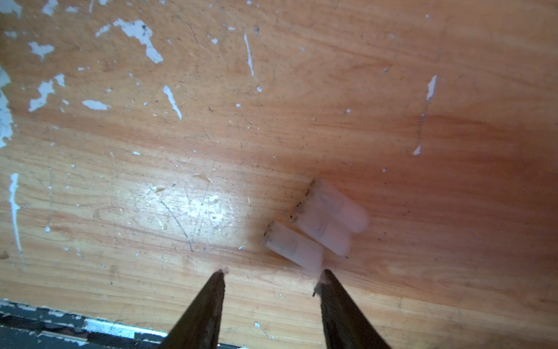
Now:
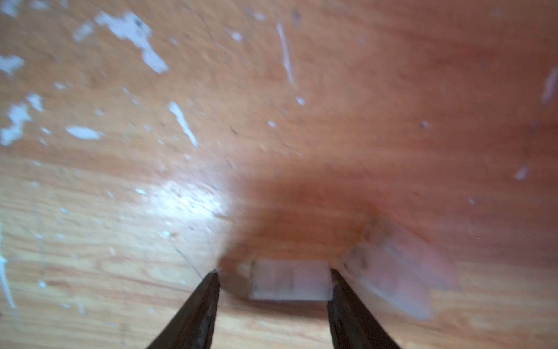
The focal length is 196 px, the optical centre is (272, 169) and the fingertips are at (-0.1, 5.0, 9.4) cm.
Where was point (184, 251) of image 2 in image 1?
[167, 203]
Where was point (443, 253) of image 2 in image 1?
[365, 210]
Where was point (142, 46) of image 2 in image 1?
[145, 43]
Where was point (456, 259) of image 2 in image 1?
[375, 215]
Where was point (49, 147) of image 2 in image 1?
[66, 115]
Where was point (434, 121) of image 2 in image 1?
[354, 109]
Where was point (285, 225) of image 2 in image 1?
[247, 184]
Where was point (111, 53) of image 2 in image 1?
[122, 47]
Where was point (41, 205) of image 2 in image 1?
[55, 161]
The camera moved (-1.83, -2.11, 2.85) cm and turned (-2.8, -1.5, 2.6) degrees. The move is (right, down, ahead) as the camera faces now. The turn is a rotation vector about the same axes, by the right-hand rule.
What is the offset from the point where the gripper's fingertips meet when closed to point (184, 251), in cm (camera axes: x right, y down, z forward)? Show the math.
In image 1: (167, 203)
Lens distortion: small
Corrected for the turn = (167, 203) rotated by (2.8, 1.5, -2.6) degrees = (176, 197)
Parallax in y = 197 - 251 = -54 px
Pixels from centre = 197 - 169 = 28 px
Depth = (focal length * move down - pixels from centre * move ahead) / parallax = (196 * (-2.11) - 28 * 2.85) / (-54) = (-413.56 - 79.8) / (-54) = -493.36 / (-54) = 9.1 cm
Right of the camera ~ -4.1 cm
Down from the camera ~ 3.6 cm
Offset = (right, down, depth) - fingertips = (-4.1, 3.6, 9.1) - (-0.1, 5.0, 9.4) = (-4.0, -1.4, -0.3) cm
Between the fingers? maybe
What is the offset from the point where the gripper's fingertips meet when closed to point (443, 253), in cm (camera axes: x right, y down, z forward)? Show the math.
In image 1: (365, 210)
Lens distortion: small
Corrected for the turn = (365, 210) rotated by (2.8, 1.5, -2.6) degrees = (372, 196)
Parallax in x = 372 - 443 = -71 px
Pixels from centre = 372 - 272 = 100 px
Depth = (focal length * move right - pixels from centre * move ahead) / parallax = (196 * (-1.83) - 100 * 2.85) / (-71) = (-358.68 - 285) / (-71) = -643.68 / (-71) = 9.1 cm
Right of the camera ~ 8.0 cm
Down from the camera ~ 3.7 cm
Offset = (right, down, depth) - fingertips = (8.0, 3.7, 9.1) - (-0.1, 5.0, 9.4) = (8.1, -1.3, -0.3) cm
Between the fingers? no
